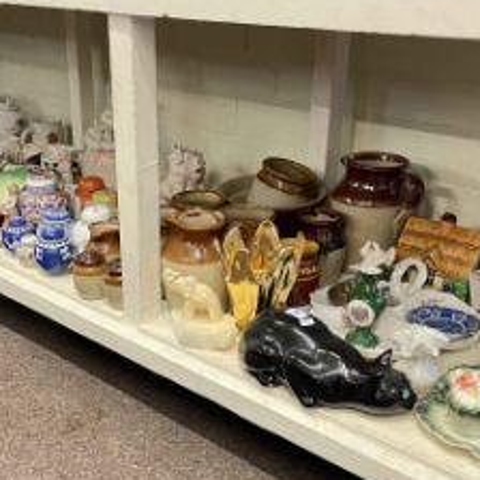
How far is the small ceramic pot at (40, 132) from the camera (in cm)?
160.2
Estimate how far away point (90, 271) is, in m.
1.065
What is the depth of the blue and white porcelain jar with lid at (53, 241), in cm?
114.3
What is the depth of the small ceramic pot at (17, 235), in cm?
120.2
